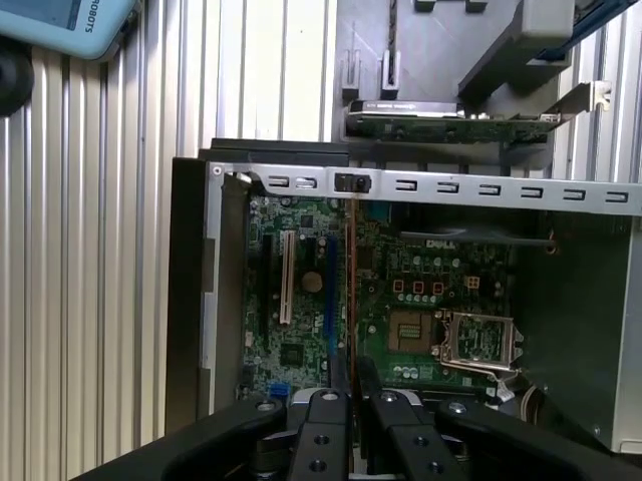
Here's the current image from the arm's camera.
Query: Which one is farther, camera-wise: the point at (x=162, y=370) or the point at (x=492, y=132)?
Result: The point at (x=162, y=370).
Query: Along the viewing direction, how far away is the point at (x=327, y=30), in inches?
Result: 14.7 inches.
Query: the depth at the point at (x=264, y=120), in inches?
Result: 15.0 inches.
Query: Distance of the point at (x=586, y=214) from the lens, in inches?
Result: 10.3 inches.
Query: Distance of the point at (x=586, y=214) relative to the point at (x=492, y=132), in inches?
Result: 3.8 inches.
Query: Tell me the distance from the viewpoint to the point at (x=378, y=88). Report lengths in inches.
Result: 14.5 inches.
